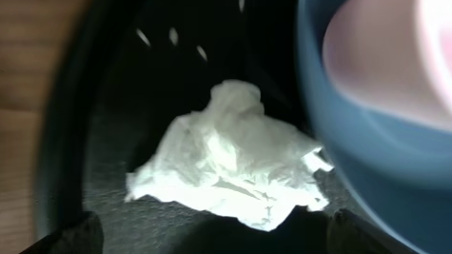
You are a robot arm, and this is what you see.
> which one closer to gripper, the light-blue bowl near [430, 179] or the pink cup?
the pink cup
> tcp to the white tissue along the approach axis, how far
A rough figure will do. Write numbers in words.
forty-two millimetres
